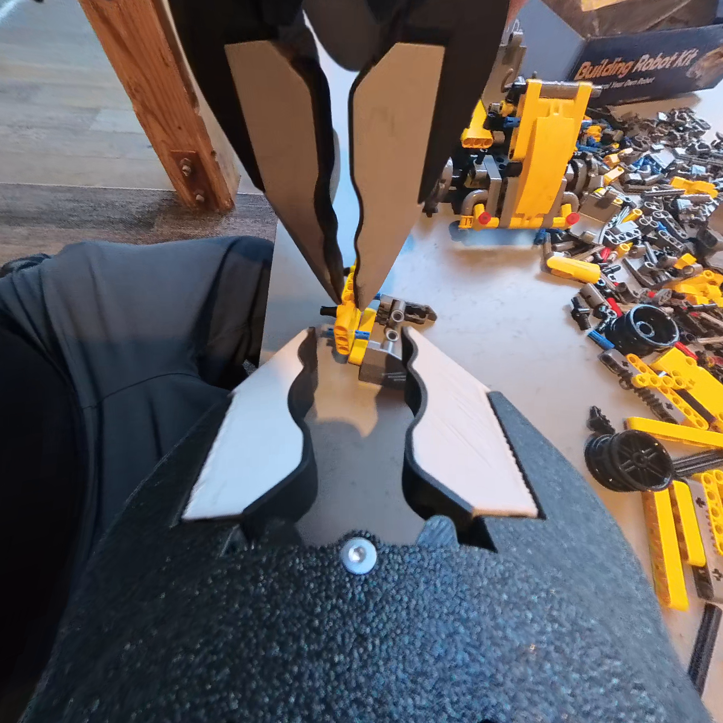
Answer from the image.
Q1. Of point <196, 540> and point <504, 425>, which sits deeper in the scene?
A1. The more distant is point <504, 425>.

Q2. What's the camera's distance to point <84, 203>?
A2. The depth is 1.112 m.

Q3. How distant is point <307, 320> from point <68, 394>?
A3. Best guess: 0.218 m.

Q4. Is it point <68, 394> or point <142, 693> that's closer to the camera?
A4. Point <142, 693> is closest.

